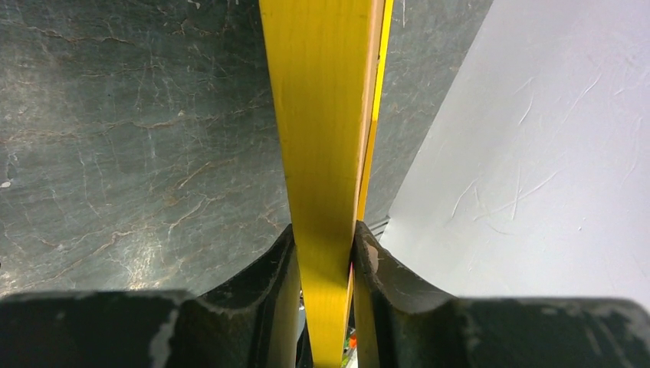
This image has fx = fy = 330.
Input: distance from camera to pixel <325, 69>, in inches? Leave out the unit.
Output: 3.0
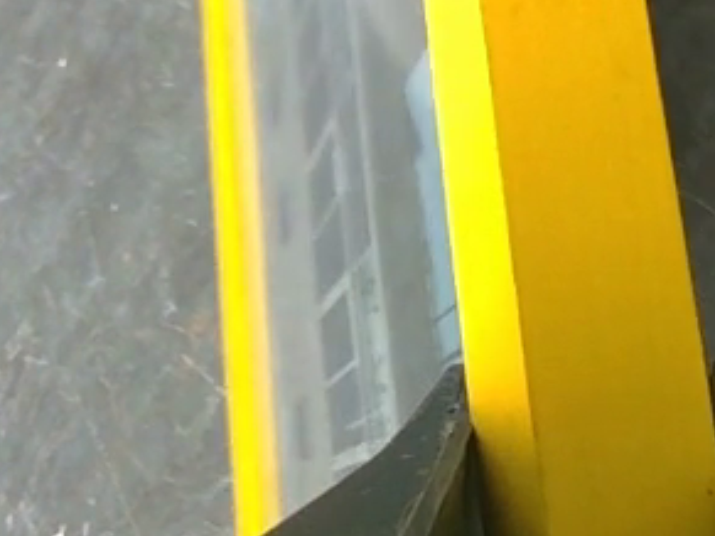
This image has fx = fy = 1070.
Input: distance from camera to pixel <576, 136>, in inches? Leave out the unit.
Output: 4.5
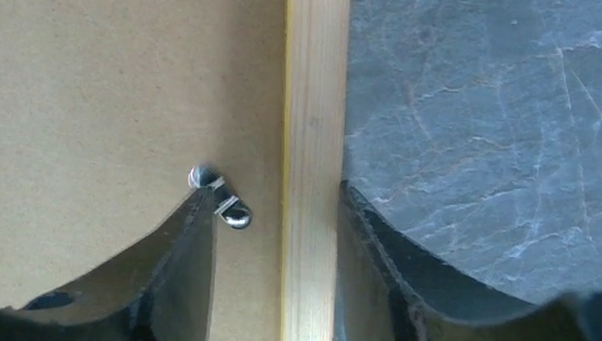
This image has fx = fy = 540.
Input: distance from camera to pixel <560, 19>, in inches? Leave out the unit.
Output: 6.3
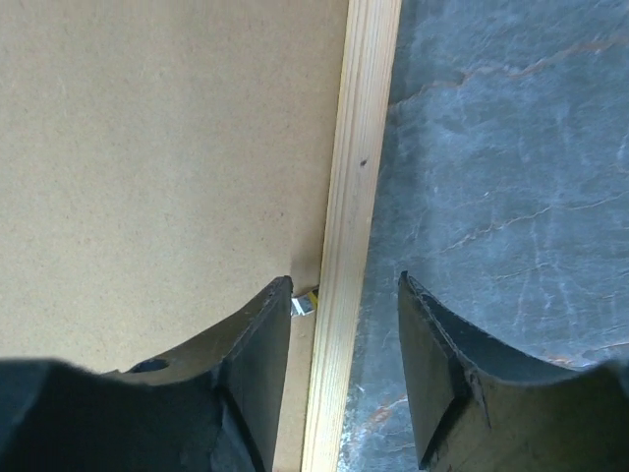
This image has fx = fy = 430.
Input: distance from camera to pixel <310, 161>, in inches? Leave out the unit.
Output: 6.0
